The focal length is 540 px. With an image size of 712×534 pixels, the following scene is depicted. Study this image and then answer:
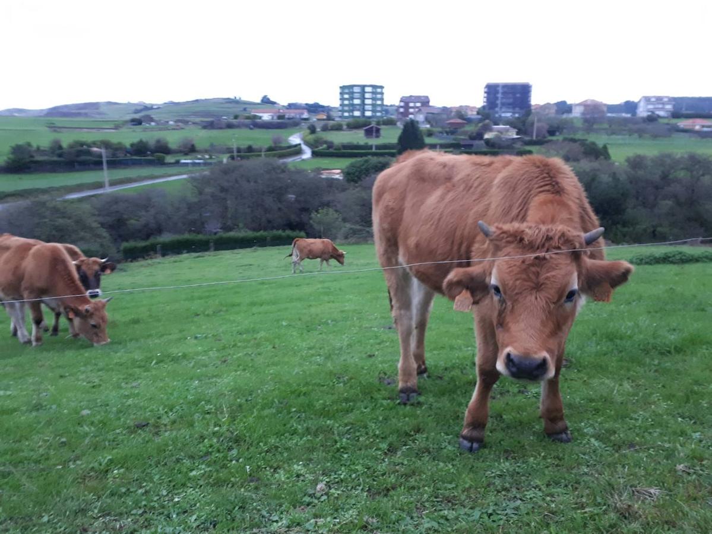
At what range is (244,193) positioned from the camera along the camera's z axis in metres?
45.8

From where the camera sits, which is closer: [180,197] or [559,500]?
[559,500]

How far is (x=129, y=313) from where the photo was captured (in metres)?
16.3

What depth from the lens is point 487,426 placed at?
5.19m

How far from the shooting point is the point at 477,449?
4.77 m

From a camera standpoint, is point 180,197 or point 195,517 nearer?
point 195,517

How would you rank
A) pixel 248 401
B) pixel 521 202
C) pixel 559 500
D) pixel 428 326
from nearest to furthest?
pixel 559 500
pixel 521 202
pixel 248 401
pixel 428 326

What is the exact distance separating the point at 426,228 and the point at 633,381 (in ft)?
9.72

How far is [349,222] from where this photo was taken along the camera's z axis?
3909 cm

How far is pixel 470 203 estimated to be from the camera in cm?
545

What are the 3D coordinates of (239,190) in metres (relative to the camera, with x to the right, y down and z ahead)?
(-10.02, -6.54, 46.16)

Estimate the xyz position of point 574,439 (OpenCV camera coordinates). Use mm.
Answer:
(1973, 1557, 4863)

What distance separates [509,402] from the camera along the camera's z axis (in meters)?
5.68

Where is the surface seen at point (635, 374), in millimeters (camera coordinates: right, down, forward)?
(3284, 1258, 6324)

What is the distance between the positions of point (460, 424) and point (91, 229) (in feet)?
114

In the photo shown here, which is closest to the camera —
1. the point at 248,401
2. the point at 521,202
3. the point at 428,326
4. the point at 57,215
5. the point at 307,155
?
the point at 521,202

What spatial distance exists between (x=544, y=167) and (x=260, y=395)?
13.1 ft

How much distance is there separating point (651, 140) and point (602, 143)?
12.0 ft

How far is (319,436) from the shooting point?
17.0ft

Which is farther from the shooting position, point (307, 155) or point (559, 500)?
point (307, 155)

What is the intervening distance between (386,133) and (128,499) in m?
53.4

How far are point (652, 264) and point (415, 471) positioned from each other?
17.5 meters

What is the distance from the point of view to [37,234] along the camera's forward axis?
106 feet
